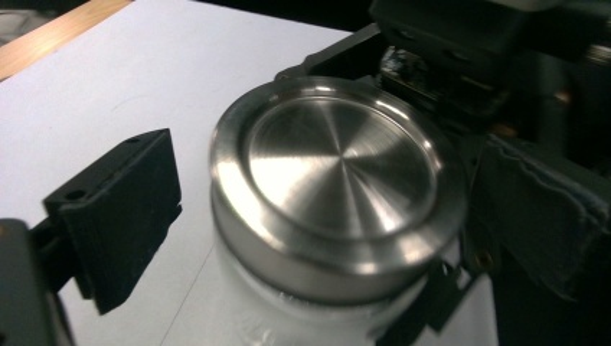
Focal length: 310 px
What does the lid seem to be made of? Brushed metal, likely stainless steel.
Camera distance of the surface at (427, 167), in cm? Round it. Estimated at 8 cm.
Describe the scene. A container with a round, shiny silver lid sits between two dark gripper pads. Beneath it is a white surface, with a bit of wood-coloured surface at the upper left. Dark mechanical parts fill the right side of the view.
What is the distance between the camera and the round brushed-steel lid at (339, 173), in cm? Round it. Depth: 7 cm.
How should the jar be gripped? Around its sides, gently but firmly.
